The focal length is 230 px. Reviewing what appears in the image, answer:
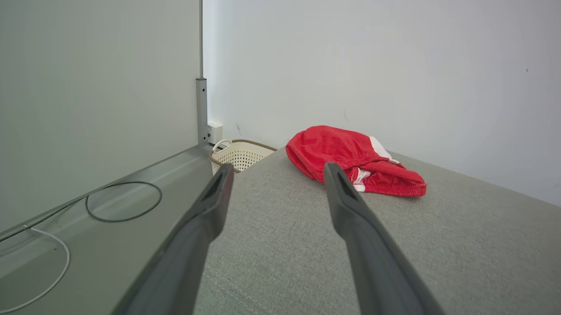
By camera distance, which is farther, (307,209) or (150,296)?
(307,209)

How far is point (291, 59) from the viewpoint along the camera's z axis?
0.754m

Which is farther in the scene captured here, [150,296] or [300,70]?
[300,70]

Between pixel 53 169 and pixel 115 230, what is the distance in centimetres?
23.3

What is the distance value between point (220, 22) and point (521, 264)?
1.006 meters

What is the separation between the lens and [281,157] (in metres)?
0.462

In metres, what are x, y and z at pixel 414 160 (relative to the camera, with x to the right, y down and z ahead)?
(0.281, 0.005, 0.486)

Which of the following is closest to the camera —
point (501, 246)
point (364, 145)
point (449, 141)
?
point (501, 246)

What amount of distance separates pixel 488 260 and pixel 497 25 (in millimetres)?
541

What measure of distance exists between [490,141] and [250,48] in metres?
0.773

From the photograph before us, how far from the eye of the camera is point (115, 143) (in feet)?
2.205

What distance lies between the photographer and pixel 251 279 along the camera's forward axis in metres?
0.238

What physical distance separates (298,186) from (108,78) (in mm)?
612

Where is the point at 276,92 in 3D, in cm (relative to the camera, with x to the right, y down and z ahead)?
(-1.7, -23.6, 82.1)

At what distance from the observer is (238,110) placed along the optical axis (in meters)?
0.934

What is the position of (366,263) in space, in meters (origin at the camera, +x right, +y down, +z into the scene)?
(0.024, 0.030, 0.065)

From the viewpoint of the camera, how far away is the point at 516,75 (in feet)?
1.642

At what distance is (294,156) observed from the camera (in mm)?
392

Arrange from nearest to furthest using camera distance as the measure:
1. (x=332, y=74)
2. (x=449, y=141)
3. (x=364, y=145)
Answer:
(x=364, y=145)
(x=449, y=141)
(x=332, y=74)

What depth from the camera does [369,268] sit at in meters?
0.063

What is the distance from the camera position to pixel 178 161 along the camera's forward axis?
961 mm

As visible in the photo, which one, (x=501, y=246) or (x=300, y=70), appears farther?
(x=300, y=70)

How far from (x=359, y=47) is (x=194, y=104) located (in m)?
0.630
